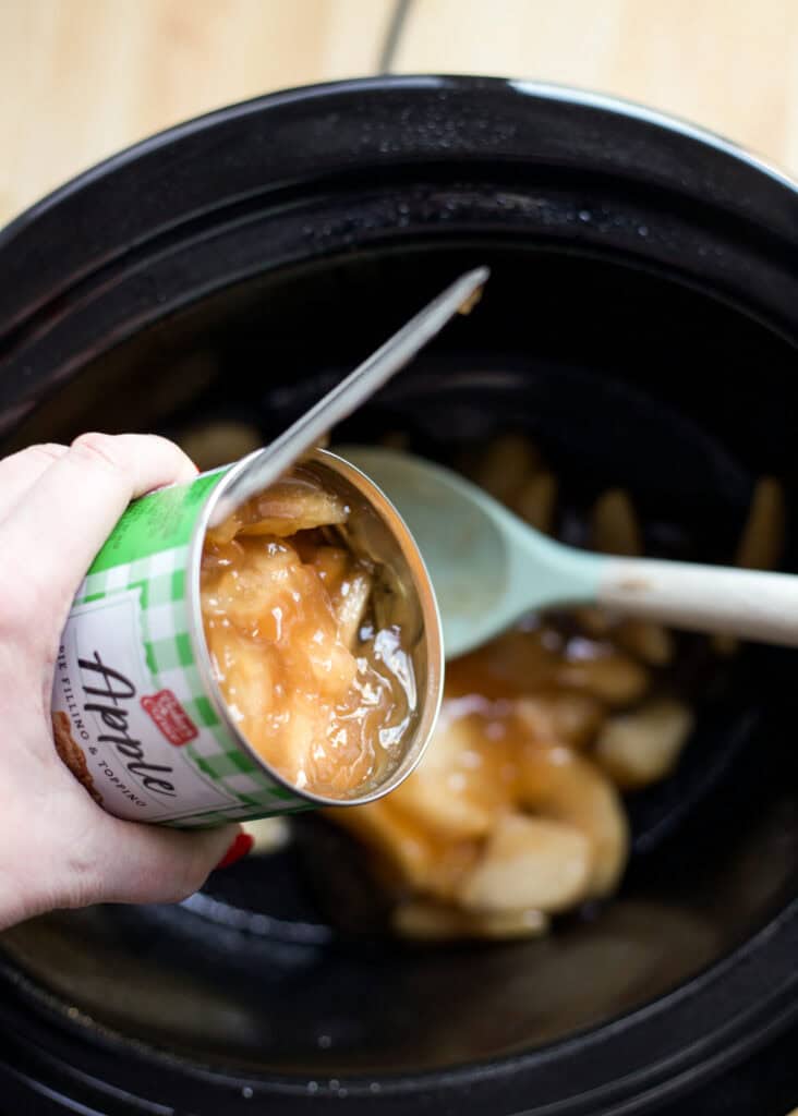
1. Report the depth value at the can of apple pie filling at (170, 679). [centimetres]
Approximately 32.0 cm.
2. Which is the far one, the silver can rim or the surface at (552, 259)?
That would be the surface at (552, 259).
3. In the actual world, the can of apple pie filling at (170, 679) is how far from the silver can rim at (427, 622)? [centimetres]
roughly 6.0 cm
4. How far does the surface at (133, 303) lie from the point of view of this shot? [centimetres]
Somewhere near 43.3 cm.
